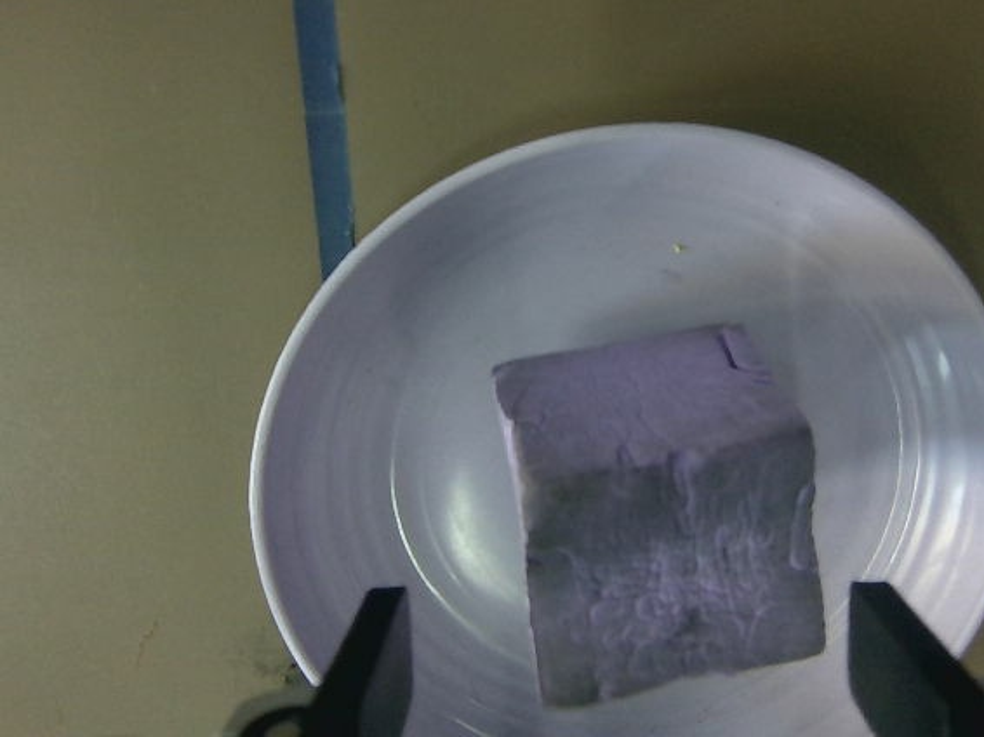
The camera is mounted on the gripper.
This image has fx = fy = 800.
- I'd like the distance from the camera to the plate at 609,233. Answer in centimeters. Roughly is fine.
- 21cm
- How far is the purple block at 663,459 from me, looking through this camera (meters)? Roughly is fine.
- 0.16m
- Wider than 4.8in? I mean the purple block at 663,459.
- No
